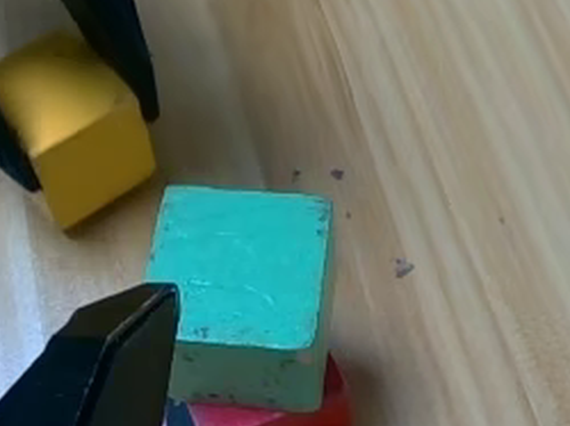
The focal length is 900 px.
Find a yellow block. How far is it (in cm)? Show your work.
Pixel: (74, 115)
Edge pixels: (36, 42), (114, 197)
Apparent size = √((114 − 36)² + (197 − 42)²) = 174 px
Actual size ≈ 5.6 cm
Distance = focal length × actual size ÷ apparent size = 900 × 5.6 ÷ 174 = 29.0 cm
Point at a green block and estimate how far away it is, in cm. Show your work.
Pixel: (245, 258)
Edge pixels: (230, 402), (245, 193)
Apparent size = √((245 − 230)² + (402 − 193)²) = 210 px
Actual size ≈ 5.2 cm
Distance = focal length × actual size ÷ apparent size = 900 × 5.2 ÷ 210 = 22.3 cm
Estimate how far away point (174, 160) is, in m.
0.317
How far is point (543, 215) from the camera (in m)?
0.304
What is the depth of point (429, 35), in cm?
34.7
